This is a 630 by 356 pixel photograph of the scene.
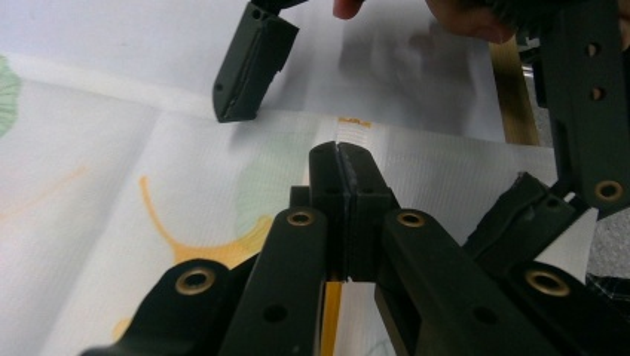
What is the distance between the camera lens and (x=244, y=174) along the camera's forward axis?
0.407 ft

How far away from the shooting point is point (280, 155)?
0.13 m

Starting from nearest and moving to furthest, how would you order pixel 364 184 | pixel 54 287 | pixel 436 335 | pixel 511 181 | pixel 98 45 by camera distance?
pixel 436 335 < pixel 364 184 < pixel 54 287 < pixel 511 181 < pixel 98 45

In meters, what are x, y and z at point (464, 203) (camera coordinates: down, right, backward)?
(0.010, 0.056, -0.121)

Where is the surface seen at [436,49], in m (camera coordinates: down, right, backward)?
(-0.062, 0.059, -0.156)

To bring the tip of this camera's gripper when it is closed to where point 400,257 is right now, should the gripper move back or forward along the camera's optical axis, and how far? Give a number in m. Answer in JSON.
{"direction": "back", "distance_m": 0.054}

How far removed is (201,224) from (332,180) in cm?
6.1

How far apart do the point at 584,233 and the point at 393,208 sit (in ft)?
0.27

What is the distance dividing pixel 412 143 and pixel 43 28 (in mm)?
170

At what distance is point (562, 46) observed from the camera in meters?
0.08

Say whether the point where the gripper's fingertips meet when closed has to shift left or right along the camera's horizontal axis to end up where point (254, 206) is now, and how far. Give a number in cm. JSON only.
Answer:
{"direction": "left", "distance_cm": 3.2}

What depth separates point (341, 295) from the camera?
4.14 inches

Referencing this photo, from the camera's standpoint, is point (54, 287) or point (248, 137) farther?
point (248, 137)

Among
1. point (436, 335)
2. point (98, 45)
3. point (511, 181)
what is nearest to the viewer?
point (436, 335)

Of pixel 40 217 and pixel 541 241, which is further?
pixel 40 217

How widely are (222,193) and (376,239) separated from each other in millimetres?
69

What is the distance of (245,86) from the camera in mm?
118

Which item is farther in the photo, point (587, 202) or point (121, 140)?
point (121, 140)

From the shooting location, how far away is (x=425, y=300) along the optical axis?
49mm

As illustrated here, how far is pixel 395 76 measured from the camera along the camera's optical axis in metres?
0.15

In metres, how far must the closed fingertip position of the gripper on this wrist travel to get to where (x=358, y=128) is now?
0.03

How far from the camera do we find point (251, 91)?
122mm

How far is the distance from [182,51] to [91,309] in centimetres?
11.1

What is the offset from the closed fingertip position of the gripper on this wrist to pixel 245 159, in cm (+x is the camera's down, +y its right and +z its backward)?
(-0.9, -3.7, -1.5)

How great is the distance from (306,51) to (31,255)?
0.13 m

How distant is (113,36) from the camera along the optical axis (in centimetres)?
14.7

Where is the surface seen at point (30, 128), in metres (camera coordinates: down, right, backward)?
(-0.019, -0.109, -0.122)
